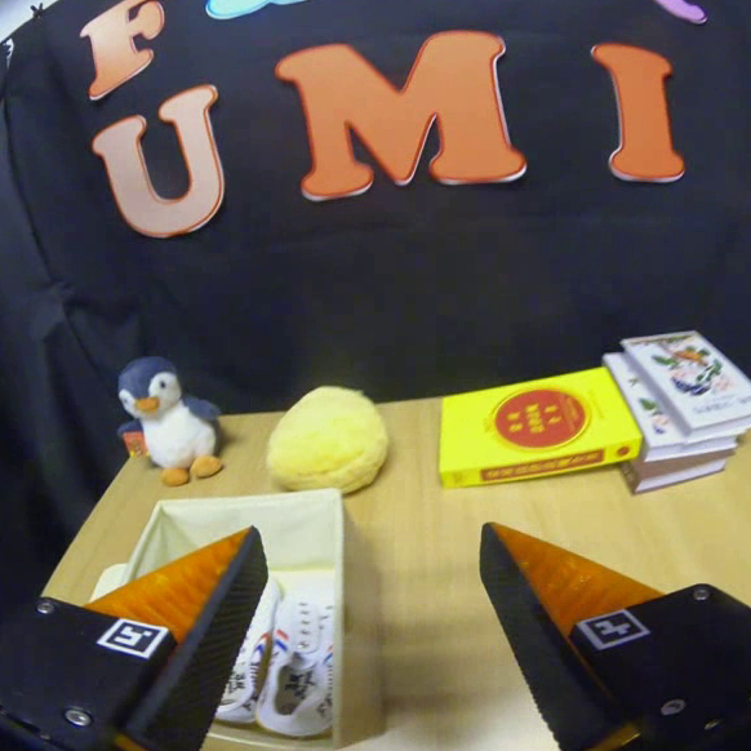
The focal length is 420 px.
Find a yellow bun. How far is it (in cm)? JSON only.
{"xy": [328, 444], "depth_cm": 49.1}
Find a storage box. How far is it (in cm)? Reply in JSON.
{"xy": [298, 518], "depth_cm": 35.1}
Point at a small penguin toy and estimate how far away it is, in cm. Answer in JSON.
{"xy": [173, 421], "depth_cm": 56.8}
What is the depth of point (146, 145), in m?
0.607
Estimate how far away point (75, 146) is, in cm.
61.6
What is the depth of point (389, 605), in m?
0.367
